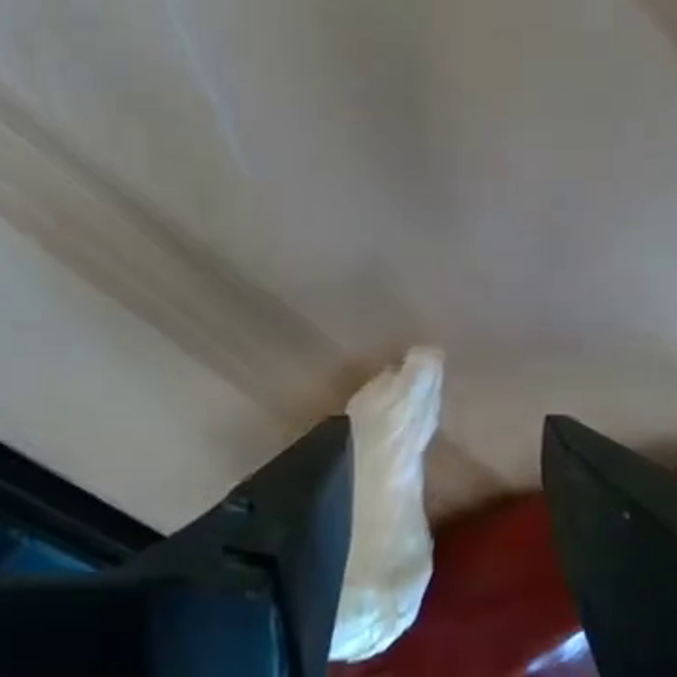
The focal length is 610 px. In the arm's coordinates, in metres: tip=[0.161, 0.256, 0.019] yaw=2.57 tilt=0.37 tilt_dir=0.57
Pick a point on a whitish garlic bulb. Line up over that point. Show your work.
Whitish garlic bulb: at (388, 493)
Spot straight below the gripper: (470, 368)
Offset right in the image: about -0.013 m
Offset up in the image: about -0.013 m
Image right, in the arm's axes = (cos(yaw), sin(yaw)) = (cos(2.57), sin(2.57)) = (-0.841, 0.541)
Image up, in the arm's axes = (-sin(yaw), cos(yaw)) = (-0.541, -0.841)
Move = offset right * image right + offset up * image up = -0.013 * (-0.841, 0.541) + (-0.013) * (-0.541, -0.841) = (0.018, 0.004) m
New position = tip + move = (0.161, 0.256) + (0.018, 0.004) = (0.179, 0.260) m
Length of the move = sqrt(0.018^2 + 0.004^2) = 0.018 m
Lined up already (within 0.02 m)? 0.018 < 0.02, so yes
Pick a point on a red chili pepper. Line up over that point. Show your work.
Red chili pepper: at (501, 566)
Spot straight below the gripper: (470, 368)
Offset right in the image: about 0.012 m
Offset up in the image: about -0.041 m
Image right, in the arm's axes = (cos(yaw), sin(yaw)) = (cos(2.57), sin(2.57)) = (-0.841, 0.541)
Image up, in the arm's axes = (-sin(yaw), cos(yaw)) = (-0.541, -0.841)
Move = offset right * image right + offset up * image up = 0.012 * (-0.841, 0.541) + (-0.041) * (-0.541, -0.841) = (0.012, 0.041) m
New position = tip + move = (0.161, 0.256) + (0.012, 0.041) = (0.173, 0.297) m
Length of the move = sqrt(0.012^2 + 0.041^2) = 0.043 m
Lined up already (within 0.02 m)? 0.043 >= 0.02, so no
